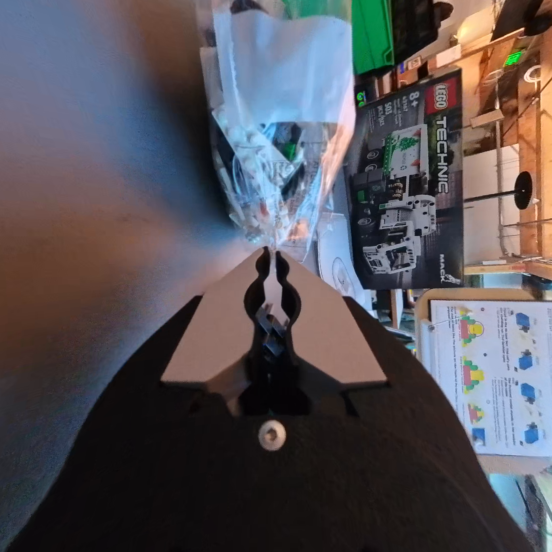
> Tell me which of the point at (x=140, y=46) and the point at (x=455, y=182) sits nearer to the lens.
point at (x=140, y=46)
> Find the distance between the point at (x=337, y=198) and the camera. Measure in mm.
425
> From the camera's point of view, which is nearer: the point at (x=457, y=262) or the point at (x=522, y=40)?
point at (x=457, y=262)
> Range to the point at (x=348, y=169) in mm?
464
